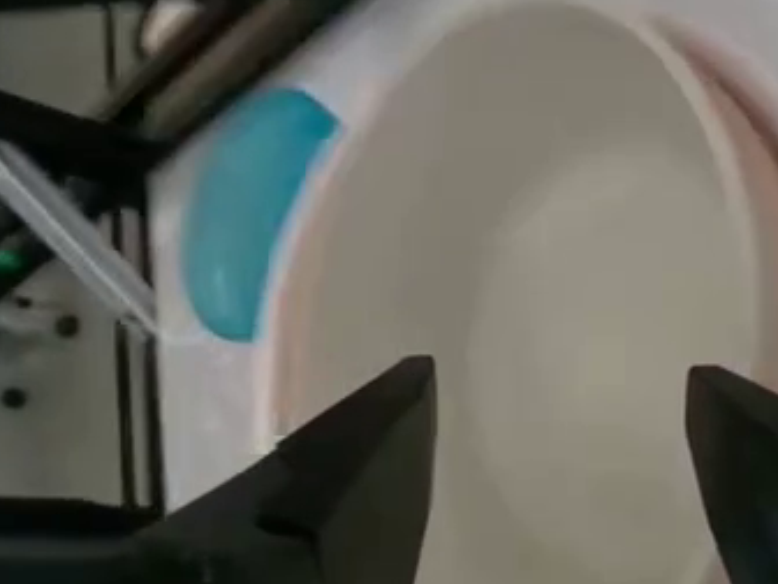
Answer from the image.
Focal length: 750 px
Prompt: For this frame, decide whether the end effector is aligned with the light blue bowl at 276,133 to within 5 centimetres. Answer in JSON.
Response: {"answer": false}

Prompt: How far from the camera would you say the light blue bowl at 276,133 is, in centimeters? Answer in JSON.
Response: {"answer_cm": 40.2}

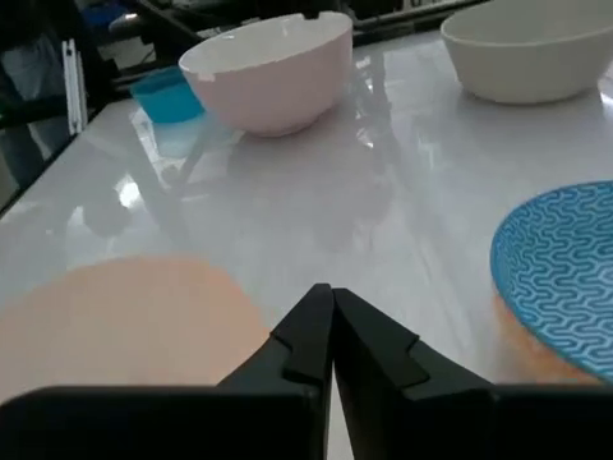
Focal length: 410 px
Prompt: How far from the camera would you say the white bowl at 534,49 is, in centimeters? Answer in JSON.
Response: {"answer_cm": 35.2}

